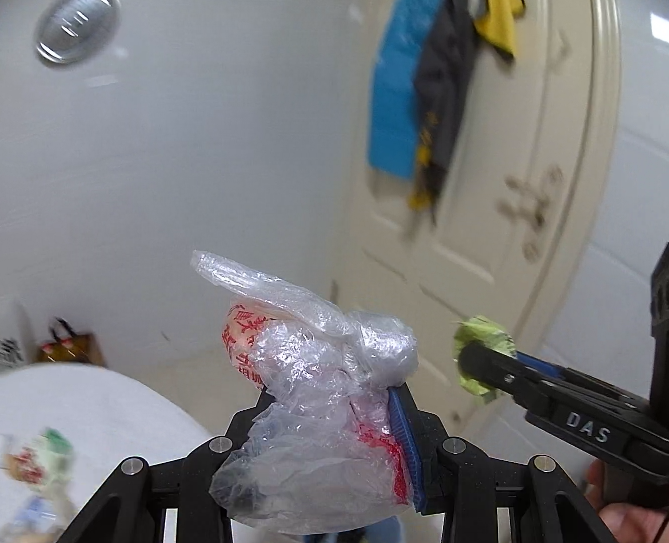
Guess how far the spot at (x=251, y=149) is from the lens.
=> 808 millimetres
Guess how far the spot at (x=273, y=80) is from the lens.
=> 747 millimetres
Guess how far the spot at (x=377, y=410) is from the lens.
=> 92 millimetres
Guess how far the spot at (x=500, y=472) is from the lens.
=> 59 millimetres
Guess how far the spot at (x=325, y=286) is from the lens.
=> 1063 millimetres
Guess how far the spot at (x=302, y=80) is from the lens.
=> 776 millimetres
